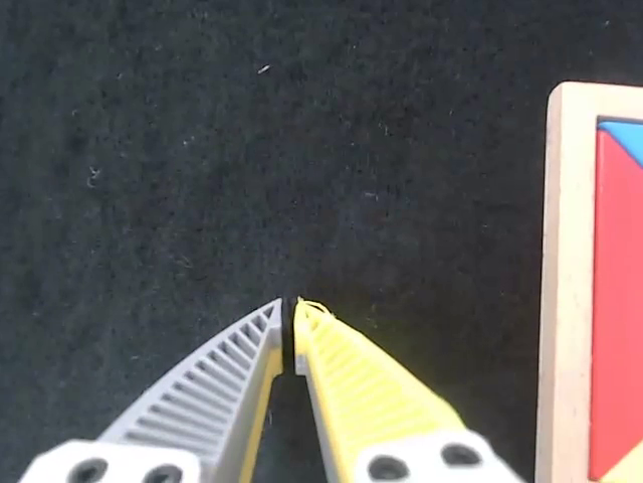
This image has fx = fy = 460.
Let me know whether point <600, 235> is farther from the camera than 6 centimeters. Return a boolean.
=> True
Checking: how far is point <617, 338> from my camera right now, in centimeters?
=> 12.8 centimeters
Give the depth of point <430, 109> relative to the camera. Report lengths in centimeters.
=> 14.2 centimeters
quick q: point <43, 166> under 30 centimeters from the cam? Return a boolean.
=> True
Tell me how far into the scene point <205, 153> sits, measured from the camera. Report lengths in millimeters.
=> 143 millimeters
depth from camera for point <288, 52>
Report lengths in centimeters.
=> 14.5 centimeters
